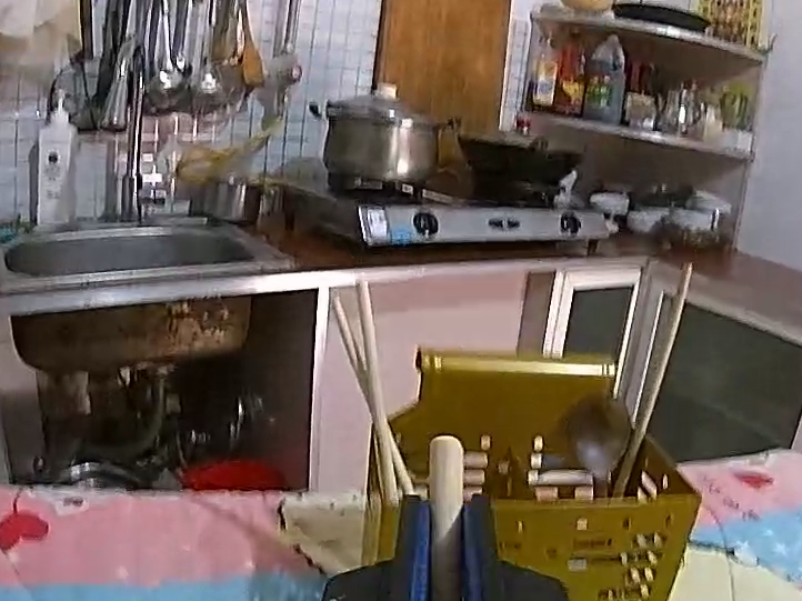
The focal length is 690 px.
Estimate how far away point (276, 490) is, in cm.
137.3
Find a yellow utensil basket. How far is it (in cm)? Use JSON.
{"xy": [613, 551], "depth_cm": 30.3}
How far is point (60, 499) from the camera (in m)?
0.414
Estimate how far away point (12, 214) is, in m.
1.255
